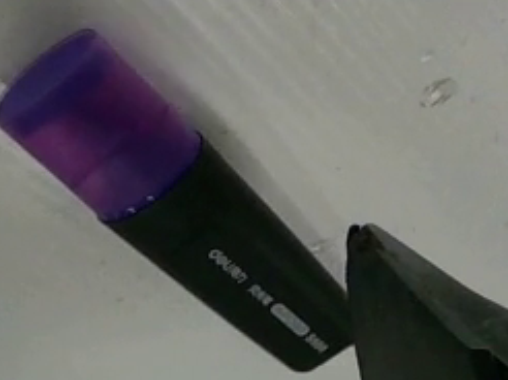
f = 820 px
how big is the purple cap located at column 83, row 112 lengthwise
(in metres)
0.035

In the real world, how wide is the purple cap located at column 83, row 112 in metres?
0.024

